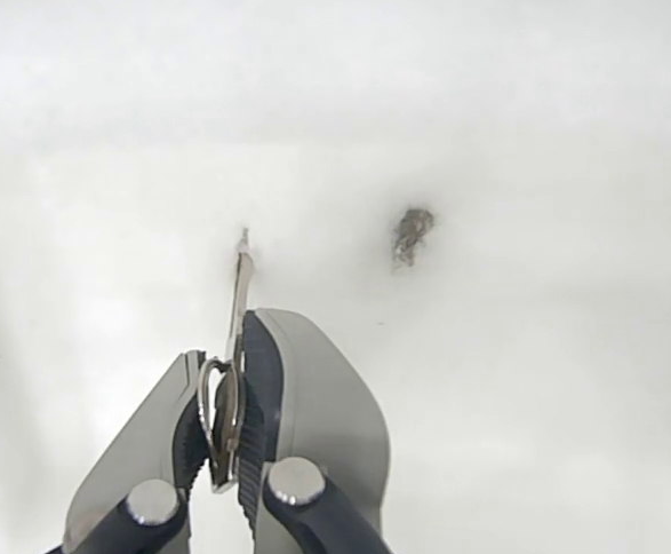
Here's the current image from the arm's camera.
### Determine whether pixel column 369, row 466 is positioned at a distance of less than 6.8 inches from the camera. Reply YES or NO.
YES

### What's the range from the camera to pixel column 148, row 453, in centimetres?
8.9 centimetres

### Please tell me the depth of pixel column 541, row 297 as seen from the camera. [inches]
7.1 inches

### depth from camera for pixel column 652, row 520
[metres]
0.198 metres

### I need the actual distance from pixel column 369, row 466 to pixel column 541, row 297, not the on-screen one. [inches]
4.4 inches

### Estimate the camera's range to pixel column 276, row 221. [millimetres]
203 millimetres

